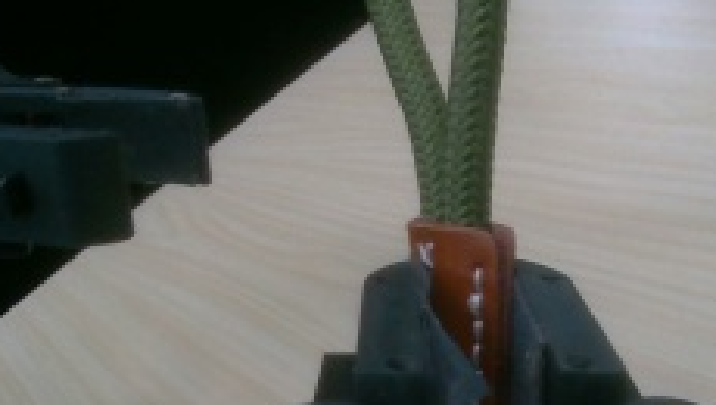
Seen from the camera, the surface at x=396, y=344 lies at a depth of 7.5 cm.
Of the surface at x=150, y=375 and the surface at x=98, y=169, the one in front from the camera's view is the surface at x=98, y=169.
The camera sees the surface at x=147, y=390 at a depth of 34.3 cm.
